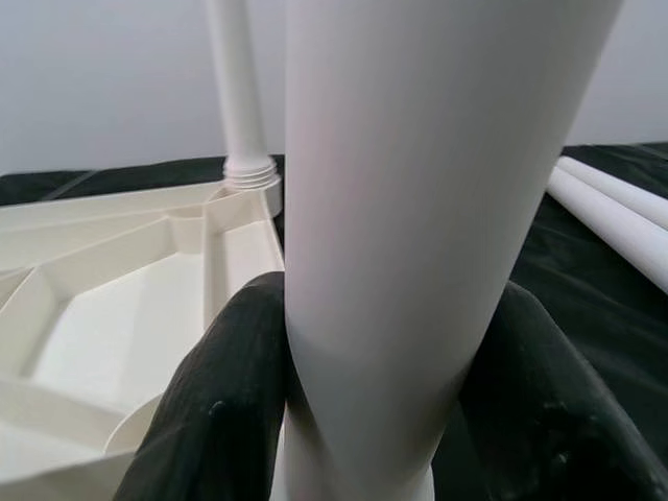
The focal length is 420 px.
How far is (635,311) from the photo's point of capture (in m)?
0.271

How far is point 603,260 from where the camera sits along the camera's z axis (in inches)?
12.76

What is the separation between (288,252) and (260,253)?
308 mm

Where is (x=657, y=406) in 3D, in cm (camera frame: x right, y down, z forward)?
(16.1, 8.0, 20.8)

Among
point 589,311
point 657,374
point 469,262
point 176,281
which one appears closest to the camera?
point 469,262

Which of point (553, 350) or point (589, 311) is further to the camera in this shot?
point (589, 311)

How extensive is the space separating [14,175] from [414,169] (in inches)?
27.26

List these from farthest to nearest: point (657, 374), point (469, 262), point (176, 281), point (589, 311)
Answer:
1. point (176, 281)
2. point (589, 311)
3. point (657, 374)
4. point (469, 262)

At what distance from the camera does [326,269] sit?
0.060 metres

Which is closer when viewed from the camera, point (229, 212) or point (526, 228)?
point (526, 228)

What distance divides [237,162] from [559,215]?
306mm

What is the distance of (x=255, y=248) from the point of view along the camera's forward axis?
0.374 metres

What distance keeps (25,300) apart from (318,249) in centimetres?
32.5

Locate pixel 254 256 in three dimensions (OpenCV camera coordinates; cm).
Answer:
(-6.9, 0.9, 36.6)

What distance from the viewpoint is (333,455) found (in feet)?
0.245

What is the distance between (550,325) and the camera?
67 mm

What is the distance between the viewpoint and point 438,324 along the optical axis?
6.0 cm

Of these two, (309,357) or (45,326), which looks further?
(45,326)

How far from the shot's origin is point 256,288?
0.075m

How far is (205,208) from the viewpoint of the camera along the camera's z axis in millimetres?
383

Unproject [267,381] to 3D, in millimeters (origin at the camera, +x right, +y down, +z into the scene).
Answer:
(-10, 20, 61)
